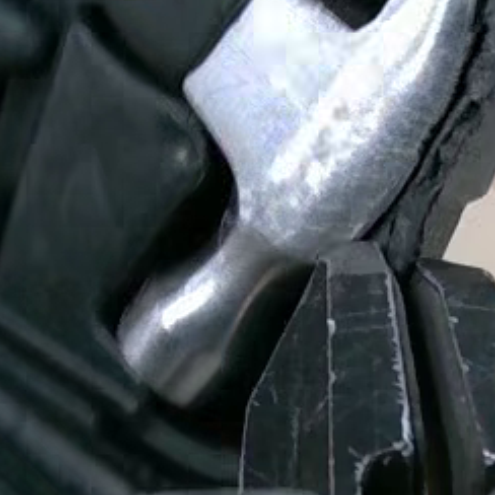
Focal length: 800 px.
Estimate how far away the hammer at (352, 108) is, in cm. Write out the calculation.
True size ≈ 3.4 cm
Edge pixels: (235, 21), (419, 158)
Size in the image = √((419 − 235)² + (158 − 21)²) = 229 px
Depth = focal length × true size ÷ size in the image = 800 × 3.4 ÷ 229 = 11.9 cm
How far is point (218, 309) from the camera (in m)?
0.135
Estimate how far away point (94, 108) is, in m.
0.136
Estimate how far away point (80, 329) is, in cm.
14.4
